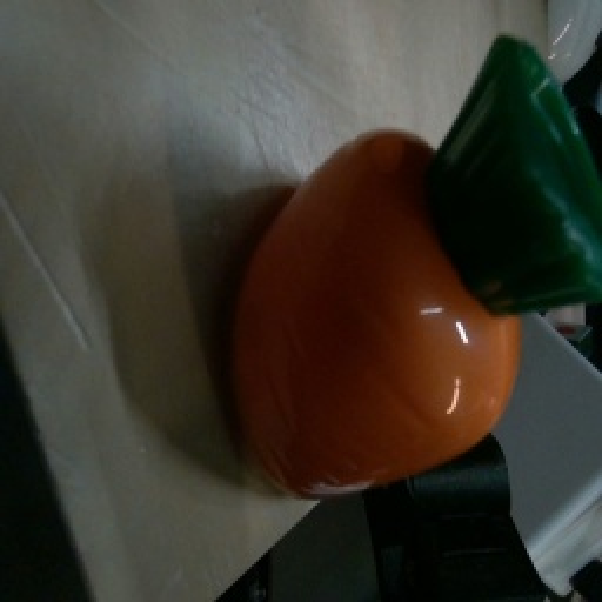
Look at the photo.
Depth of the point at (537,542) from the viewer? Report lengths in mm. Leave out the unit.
136

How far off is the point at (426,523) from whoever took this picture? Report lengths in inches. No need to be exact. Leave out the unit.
3

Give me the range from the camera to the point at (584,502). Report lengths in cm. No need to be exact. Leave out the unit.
13

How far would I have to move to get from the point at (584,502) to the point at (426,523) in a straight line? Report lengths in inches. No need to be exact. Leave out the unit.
4

